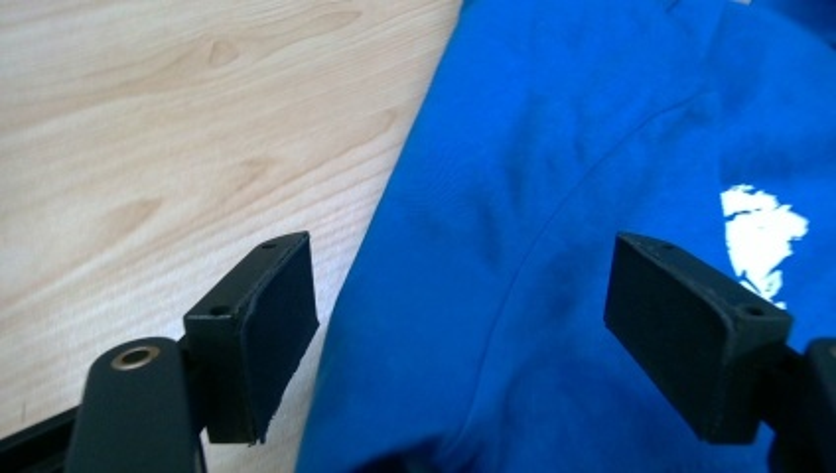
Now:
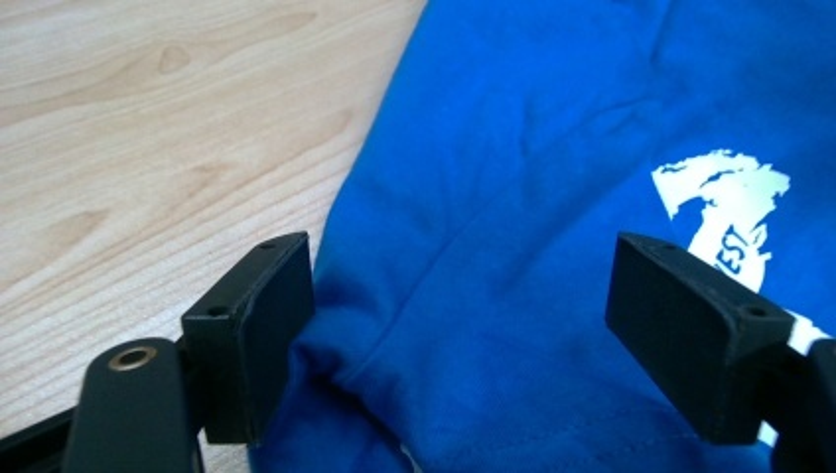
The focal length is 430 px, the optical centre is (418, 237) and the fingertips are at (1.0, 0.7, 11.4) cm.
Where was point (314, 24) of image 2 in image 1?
[359, 23]
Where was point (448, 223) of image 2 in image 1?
[494, 231]
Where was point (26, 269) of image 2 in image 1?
[86, 253]
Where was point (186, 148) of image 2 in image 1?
[235, 142]
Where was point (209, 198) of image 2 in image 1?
[258, 191]
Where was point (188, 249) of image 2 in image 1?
[239, 240]
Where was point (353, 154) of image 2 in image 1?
[396, 155]
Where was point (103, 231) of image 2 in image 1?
[157, 220]
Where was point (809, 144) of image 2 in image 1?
out of view
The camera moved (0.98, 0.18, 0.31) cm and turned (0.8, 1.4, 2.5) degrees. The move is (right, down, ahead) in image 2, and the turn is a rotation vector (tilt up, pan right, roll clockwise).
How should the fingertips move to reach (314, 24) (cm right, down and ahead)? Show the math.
Match in image 1: (359, 23)
Lens distortion: small
With the camera's turn undone = (359, 23) rotated by (-0.8, -1.4, -2.5) degrees = (340, 33)
Shift in x = 340 − 314 = 26 px
Pixels from centre = 340 − 418 = -78 px
Depth = (focal length × move right − pixels from centre × move ahead) / shift = (430 × 0.98 − (-78) × 0.31) / 26 = (421.4 − (-24.18)) / 26 = 445.58 / 26 = 17.1 cm
Right of the camera = (x − centre x) × depth / focal length = (314 − 418) × 17.1 / 430 = -4.1 cm
Down from the camera = (y − centre y) × depth / focal length = (24 − 237) × 17.1 / 430 = -8.5 cm
From the fingertips = (right, down, depth) − fingertips = (-4.1, -8.5, 17.1) − (1.0, 0.7, 11.4) = (-5.1, -9.2, 5.7) cm
If I closed now, would that point be between the fingertips? no
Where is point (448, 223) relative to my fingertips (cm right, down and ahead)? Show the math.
Match in image 1: (494, 231)
Lens distortion: small
With the camera's turn undone = (494, 231) rotated by (-0.8, -1.4, -2.5) degrees = (483, 234)
Shift in x = 483 − 448 = 35 px
Pixels from centre = 483 − 418 = 65 px
Depth = (focal length × move right − pixels from centre × move ahead) / shift = (430 × 0.98 − 65 × 0.31) / 35 = (421.4 − 20.15) / 35 = 401.25 / 35 = 11.5 cm
Right of the camera = (x − centre x) × depth / focal length = (448 − 418) × 11.5 / 430 = 0.8 cm
Down from the camera = (y − centre y) × depth / focal length = (223 − 237) × 11.5 / 430 = -0.4 cm
From the fingertips = (right, down, depth) − fingertips = (0.8, -0.4, 11.5) − (1.0, 0.7, 11.4) = (-0.2, -1.1, 0.1) cm
If I closed now, would that point be between the fingertips? maybe
